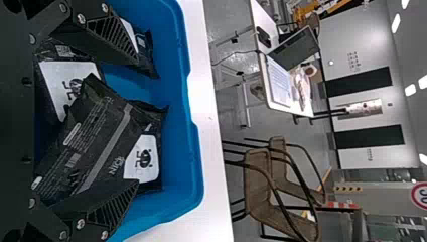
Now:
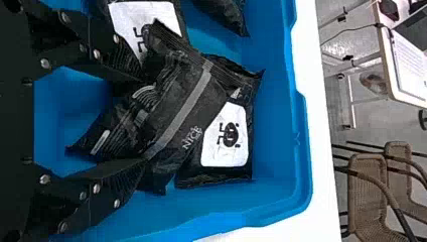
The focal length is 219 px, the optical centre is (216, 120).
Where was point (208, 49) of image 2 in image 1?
[125, 91]
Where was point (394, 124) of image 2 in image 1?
[276, 121]
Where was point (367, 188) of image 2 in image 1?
[257, 176]
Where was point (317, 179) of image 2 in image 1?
[212, 181]
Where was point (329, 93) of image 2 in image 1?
[228, 99]
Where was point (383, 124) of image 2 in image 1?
[269, 122]
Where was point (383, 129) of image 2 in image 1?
[269, 126]
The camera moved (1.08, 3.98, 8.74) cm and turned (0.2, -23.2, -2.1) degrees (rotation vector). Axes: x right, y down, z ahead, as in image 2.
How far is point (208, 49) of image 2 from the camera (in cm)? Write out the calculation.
Same point in image 1: (125, 91)
Lens distortion: small
Corrected for the turn = (125, 91) rotated by (-0.2, 23.2, 2.1) degrees = (219, 92)
Disparity in y = 92 − 49 = 43 px
Pixels from centre = 92 − 120 = -28 px
Depth = (focal length × move down − pixels from centre × move ahead) / disparity = (219 × 3.98 − (-28) × 8.74) / 43 = (871.62 − (-244.72)) / 43 = 1116.34 / 43 = 26.0 cm
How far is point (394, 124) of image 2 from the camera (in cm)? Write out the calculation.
Same point in image 1: (276, 121)
Lens distortion: small
Corrected for the turn = (276, 121) rotated by (-0.2, 23.2, 2.1) degrees = (390, 127)
Disparity in x = 390 − 394 = -4 px, too small to triangulate
Depth by eye ≈ 249.9 cm
